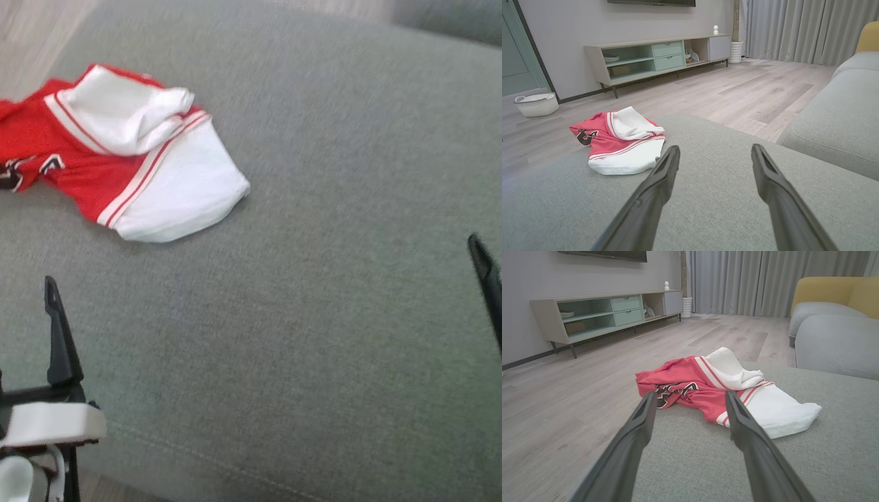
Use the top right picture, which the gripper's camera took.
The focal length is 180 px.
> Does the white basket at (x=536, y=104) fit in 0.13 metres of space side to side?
No
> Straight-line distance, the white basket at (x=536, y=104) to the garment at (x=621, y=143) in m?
About 1.77 metres
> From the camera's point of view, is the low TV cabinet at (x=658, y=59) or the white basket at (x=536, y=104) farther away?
The low TV cabinet
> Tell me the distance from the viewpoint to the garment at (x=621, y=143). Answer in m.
About 0.41 metres
